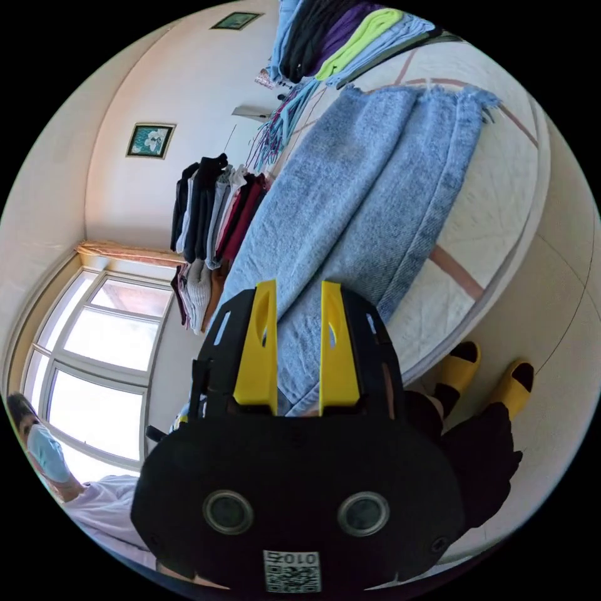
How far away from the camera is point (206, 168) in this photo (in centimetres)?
43.4

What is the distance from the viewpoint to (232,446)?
0.135 ft

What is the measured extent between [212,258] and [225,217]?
20.6cm

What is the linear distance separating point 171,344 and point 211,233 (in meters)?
1.360

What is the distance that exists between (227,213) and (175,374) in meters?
1.443

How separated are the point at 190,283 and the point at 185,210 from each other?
15.14 inches

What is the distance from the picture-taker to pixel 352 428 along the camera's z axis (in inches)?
1.83

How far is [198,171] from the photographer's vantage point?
424 mm

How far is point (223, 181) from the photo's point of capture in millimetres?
478

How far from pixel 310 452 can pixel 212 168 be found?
0.749 m

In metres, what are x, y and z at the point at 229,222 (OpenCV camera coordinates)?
(-0.278, -0.332, 0.602)

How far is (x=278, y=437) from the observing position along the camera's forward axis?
4.4 cm

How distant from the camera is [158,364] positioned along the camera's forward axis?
121.7 centimetres

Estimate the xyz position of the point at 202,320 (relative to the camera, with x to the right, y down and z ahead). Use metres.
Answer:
(-0.580, 0.077, 0.935)

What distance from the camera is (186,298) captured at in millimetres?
787

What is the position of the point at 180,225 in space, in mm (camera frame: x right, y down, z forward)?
(-460, -316, 531)

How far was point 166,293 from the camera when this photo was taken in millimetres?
1693

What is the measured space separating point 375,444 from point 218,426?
51 millimetres
